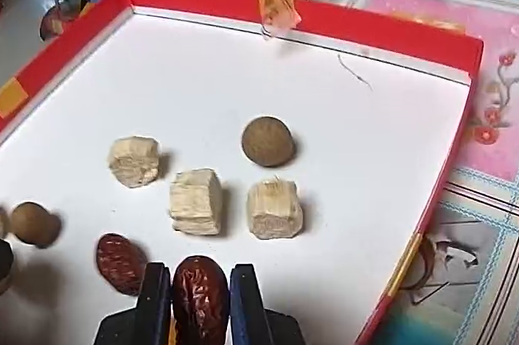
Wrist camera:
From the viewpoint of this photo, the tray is 27.1 cm away.
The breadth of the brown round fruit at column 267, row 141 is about 2.3 cm.
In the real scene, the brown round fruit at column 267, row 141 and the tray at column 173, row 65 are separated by 10.7 cm, point to point.
